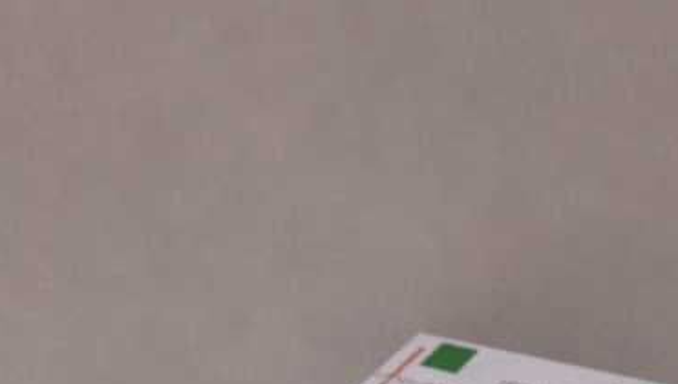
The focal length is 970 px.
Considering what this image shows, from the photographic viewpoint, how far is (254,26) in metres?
0.27

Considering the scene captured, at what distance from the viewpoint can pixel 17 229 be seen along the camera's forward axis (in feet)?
0.99

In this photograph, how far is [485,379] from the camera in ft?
0.83

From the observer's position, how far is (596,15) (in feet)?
0.88
